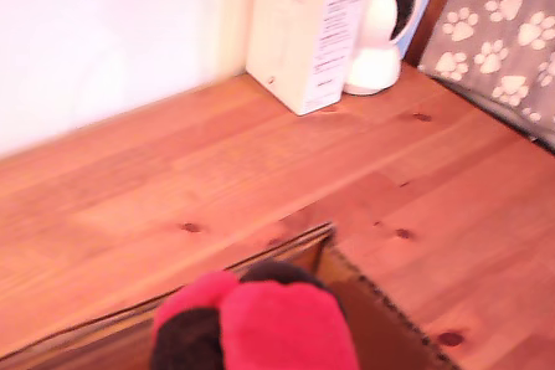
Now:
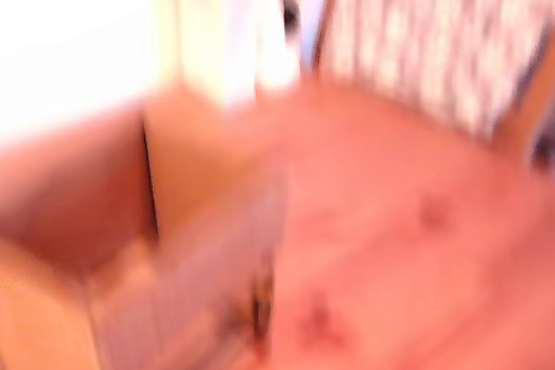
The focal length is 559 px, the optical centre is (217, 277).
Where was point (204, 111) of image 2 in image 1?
[273, 121]
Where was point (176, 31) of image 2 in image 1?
[249, 11]
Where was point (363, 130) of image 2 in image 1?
[479, 173]
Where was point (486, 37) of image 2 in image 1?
out of view
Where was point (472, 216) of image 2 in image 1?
out of view
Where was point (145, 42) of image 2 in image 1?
[208, 24]
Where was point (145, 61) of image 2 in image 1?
[204, 48]
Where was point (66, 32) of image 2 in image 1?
[108, 8]
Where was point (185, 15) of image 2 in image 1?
out of view
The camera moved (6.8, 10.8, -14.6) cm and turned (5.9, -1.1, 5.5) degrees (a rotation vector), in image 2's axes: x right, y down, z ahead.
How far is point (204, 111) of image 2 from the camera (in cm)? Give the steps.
Same point in image 1: (273, 121)
Lens distortion: small
Without the rotation = (273, 121) rotated by (-5.9, 1.1, -5.5) degrees = (270, 176)
Parallax in x = 270 - 204 = 66 px
Pixels from centre = 270 - 217 = 53 px
Depth = (focal length * move right - pixels from centre * move ahead) / parallax = (559 * 6.8 - 53 * (-14.6)) / 66 = (3801.2 - (-773.8)) / 66 = 4575 / 66 = 69.3 cm
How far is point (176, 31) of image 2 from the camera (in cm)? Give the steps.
Same point in image 1: (249, 11)
Lens distortion: small
Without the rotation = (249, 11) rotated by (-5.9, 1.1, -5.5) degrees = (236, 76)
Parallax in x = 236 - 176 = 60 px
Pixels from centre = 236 - 217 = 19 px
Depth = (focal length * move right - pixels from centre * move ahead) / parallax = (559 * 6.8 - 19 * (-14.6)) / 60 = (3801.2 - (-277.4)) / 60 = 4078.6 / 60 = 68.0 cm
